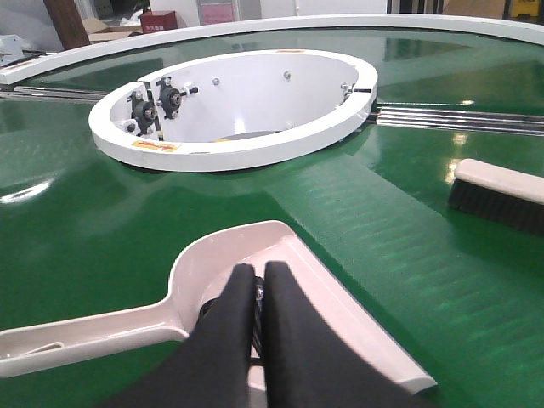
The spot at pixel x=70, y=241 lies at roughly 52.7 cm from the camera.
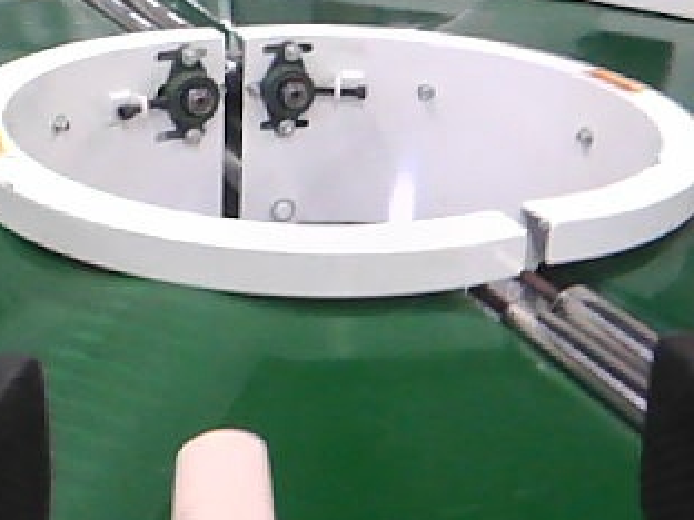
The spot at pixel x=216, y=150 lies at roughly 117.0 cm from the camera.
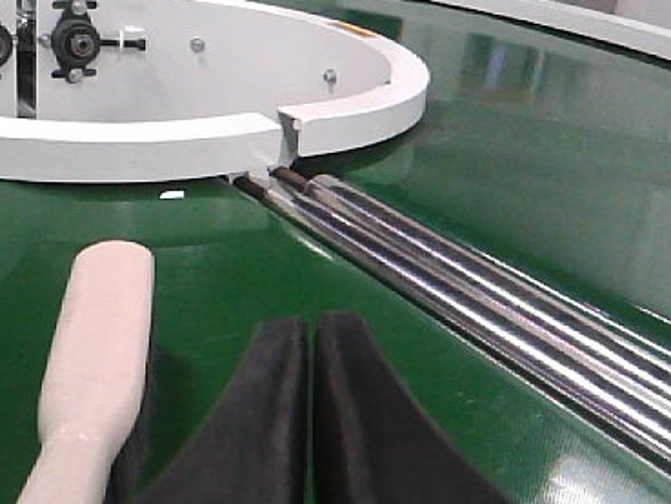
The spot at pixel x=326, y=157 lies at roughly 75.9 cm from the camera.
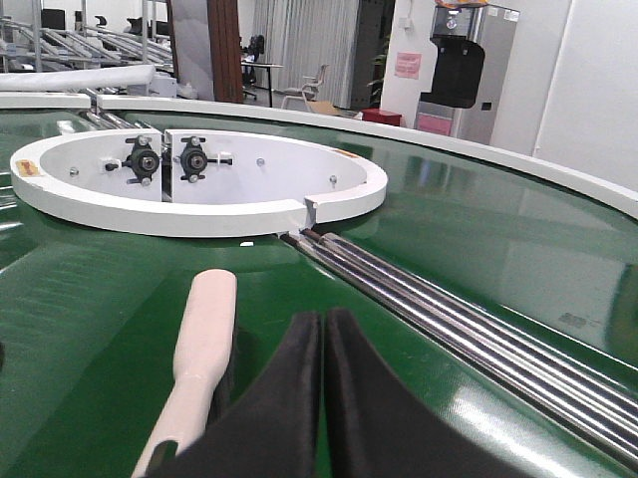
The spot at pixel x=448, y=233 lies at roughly 78.2 cm from the camera.
